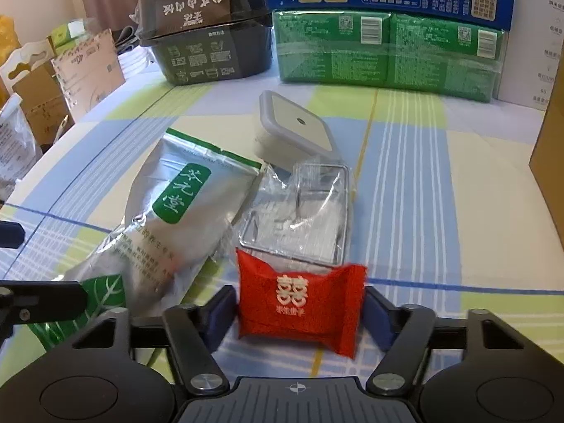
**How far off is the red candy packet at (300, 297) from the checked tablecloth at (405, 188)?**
12.5 cm

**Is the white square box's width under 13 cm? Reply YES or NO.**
YES

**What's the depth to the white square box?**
20.4 cm

